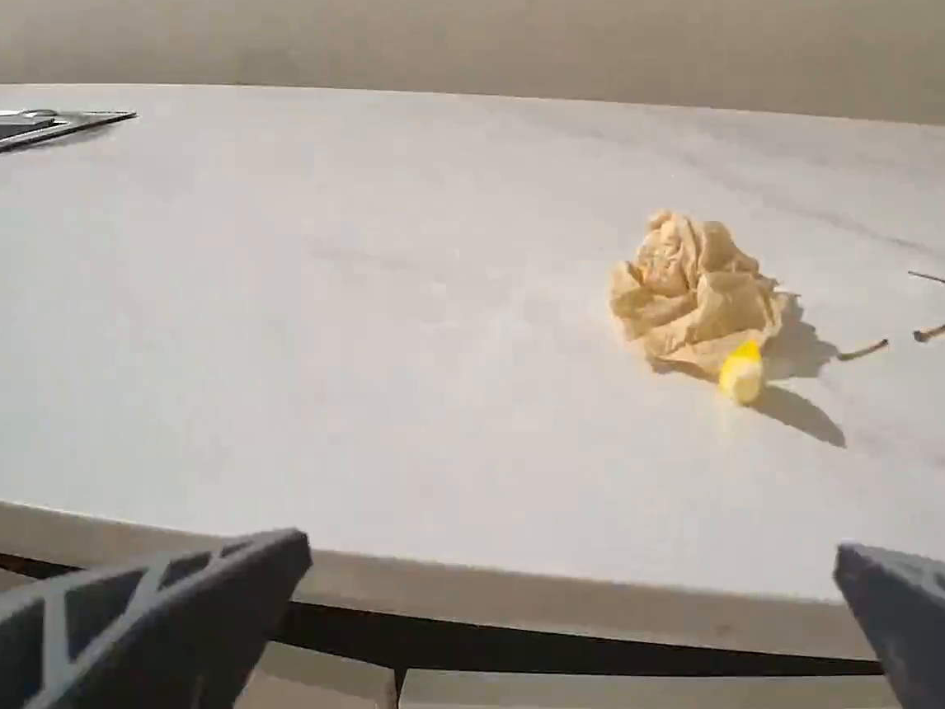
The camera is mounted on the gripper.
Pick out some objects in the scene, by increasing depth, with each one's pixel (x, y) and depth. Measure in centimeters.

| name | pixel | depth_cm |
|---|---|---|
| yellow lemon piece | [740, 379] | 23.0 |
| crumpled beige paper | [688, 295] | 26.6 |

